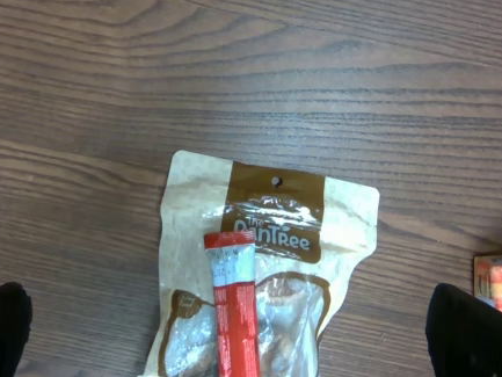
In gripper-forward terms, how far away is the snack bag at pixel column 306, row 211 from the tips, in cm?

15.5

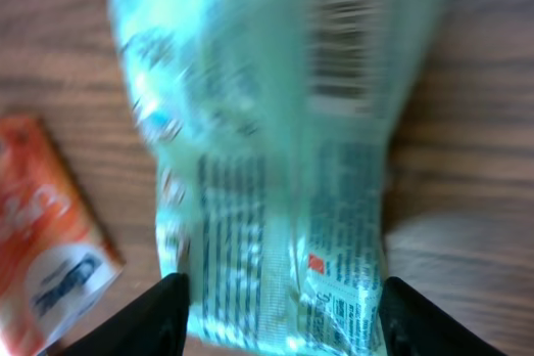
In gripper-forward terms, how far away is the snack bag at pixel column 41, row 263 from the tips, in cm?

2.1

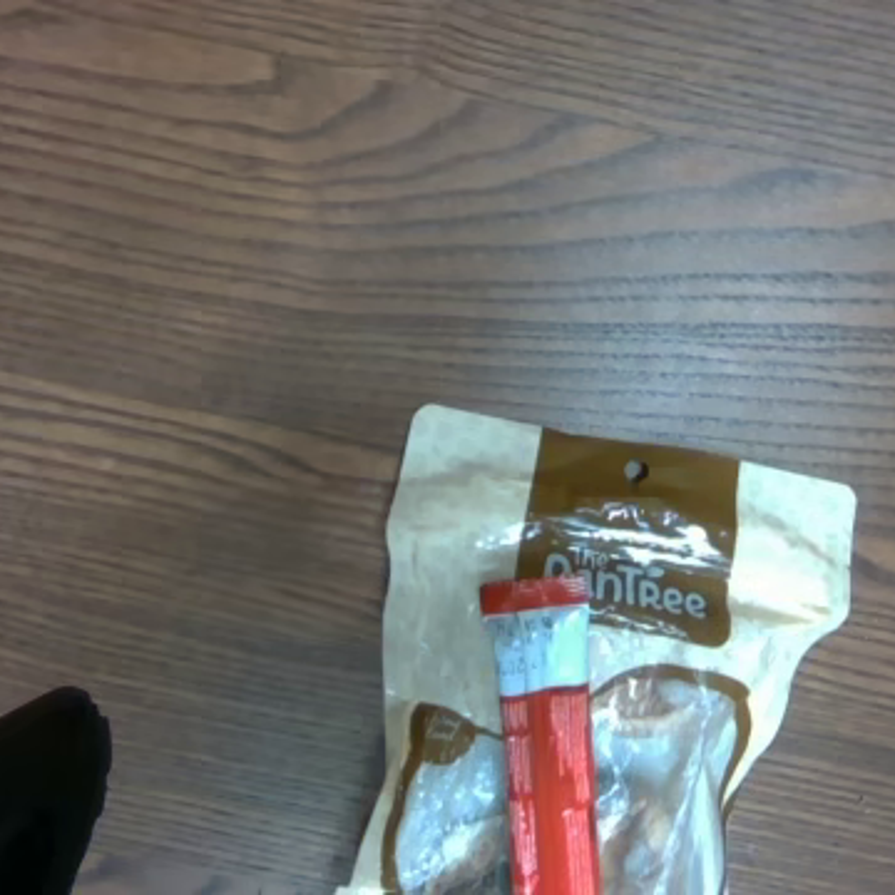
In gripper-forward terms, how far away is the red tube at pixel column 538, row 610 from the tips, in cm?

13.2

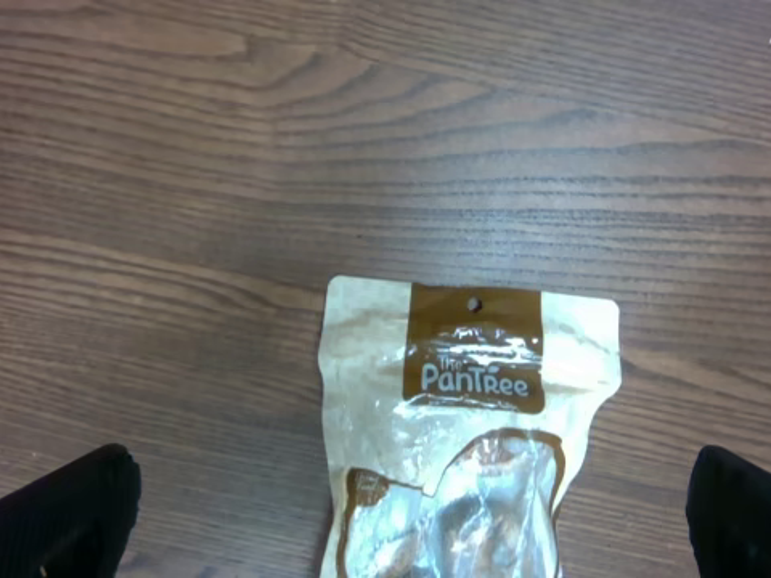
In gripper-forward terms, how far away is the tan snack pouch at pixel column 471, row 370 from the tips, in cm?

14.6

